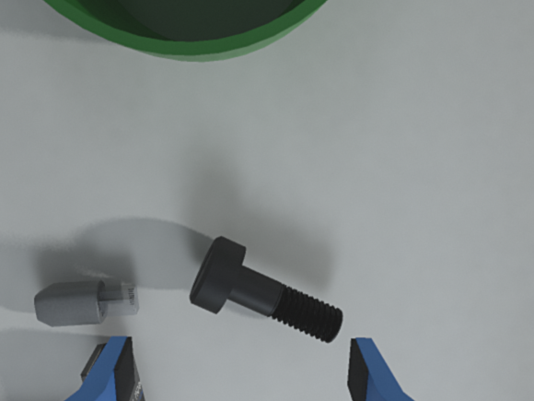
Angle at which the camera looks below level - 77 deg
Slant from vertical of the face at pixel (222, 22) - 90 deg
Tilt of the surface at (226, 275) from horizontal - 24 deg
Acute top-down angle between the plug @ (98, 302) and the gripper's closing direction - 4 deg
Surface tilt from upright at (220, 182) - 90 deg
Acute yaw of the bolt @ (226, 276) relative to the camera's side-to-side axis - 26 deg
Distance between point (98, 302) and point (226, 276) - 6 cm
